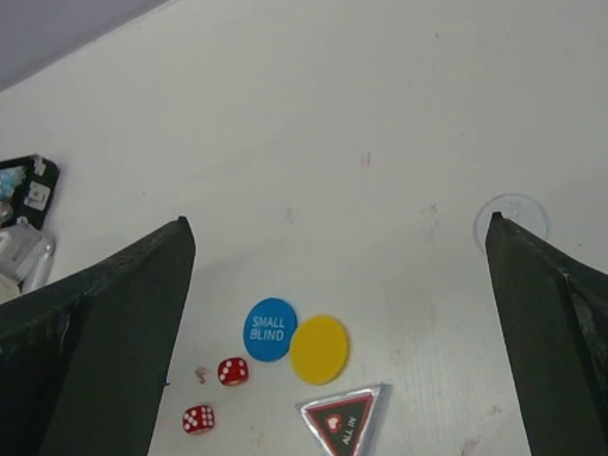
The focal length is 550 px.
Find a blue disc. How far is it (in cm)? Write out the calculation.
Position in the image: (269, 328)
Endpoints: (258, 360), (279, 299)
Size in the image = √((279 − 258)² + (360 − 299)²) = 65 px
True size ≈ 4.9 cm
Distance = focal length × true size ÷ size in the image = 550 × 4.9 ÷ 65 = 41.5 cm
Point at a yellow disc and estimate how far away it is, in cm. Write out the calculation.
Position in the image: (319, 348)
Endpoints: (319, 316), (319, 383)
Size in the image = 383 − 316 = 67 px
True size ≈ 4.8 cm
Distance = focal length × true size ÷ size in the image = 550 × 4.8 ÷ 67 = 39.4 cm
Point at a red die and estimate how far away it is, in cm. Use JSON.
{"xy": [232, 369], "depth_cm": 43.5}
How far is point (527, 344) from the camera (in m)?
0.114
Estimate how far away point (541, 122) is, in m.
0.409
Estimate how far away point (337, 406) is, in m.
0.383
